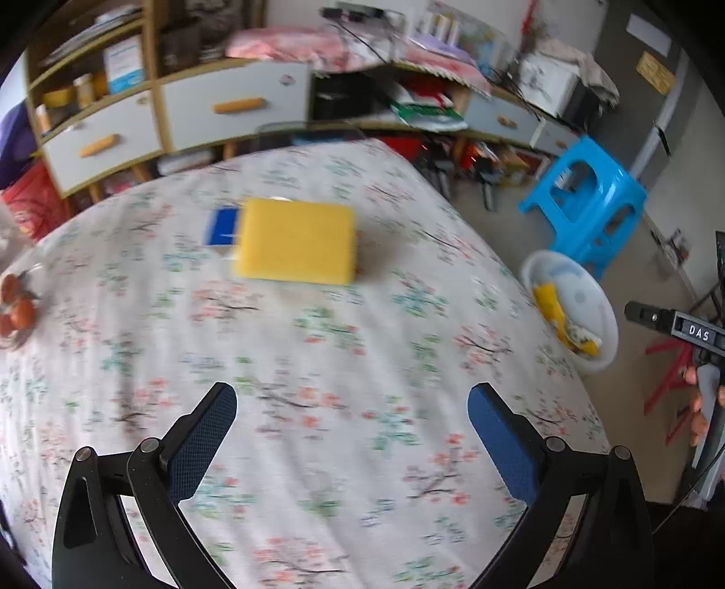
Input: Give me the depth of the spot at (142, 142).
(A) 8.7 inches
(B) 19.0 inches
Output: (B)
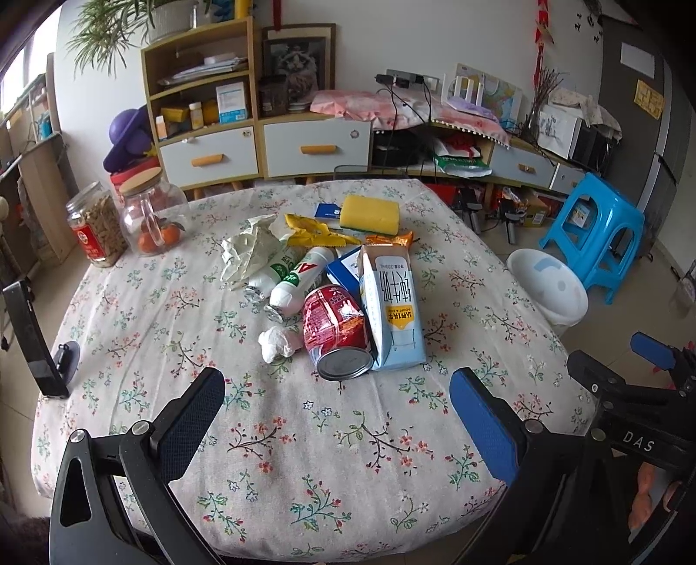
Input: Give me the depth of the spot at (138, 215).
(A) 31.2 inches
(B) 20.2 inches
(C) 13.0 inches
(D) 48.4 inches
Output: (C)
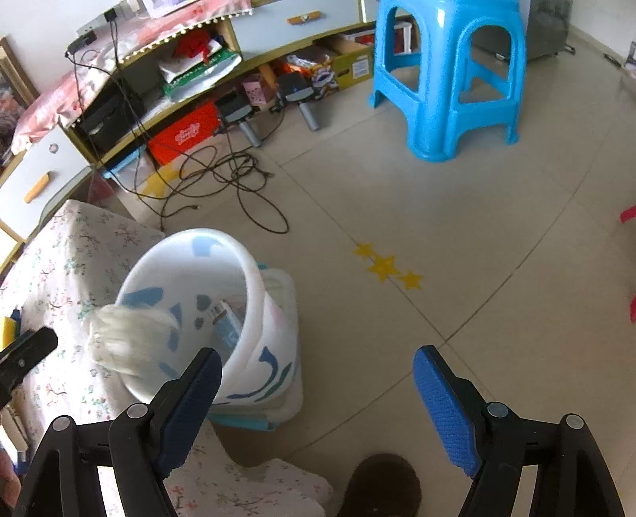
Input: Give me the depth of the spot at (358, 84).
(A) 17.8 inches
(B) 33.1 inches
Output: (B)
